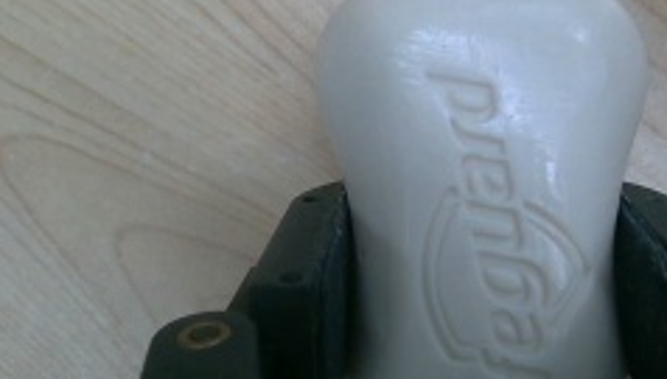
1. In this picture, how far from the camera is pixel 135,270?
12.8cm or so.
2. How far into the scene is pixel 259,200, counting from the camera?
Somewhere near 12.5cm.
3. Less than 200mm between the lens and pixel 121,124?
Yep.
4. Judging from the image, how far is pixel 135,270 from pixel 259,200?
Estimated: 2.8cm.
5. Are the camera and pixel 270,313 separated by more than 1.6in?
Yep.
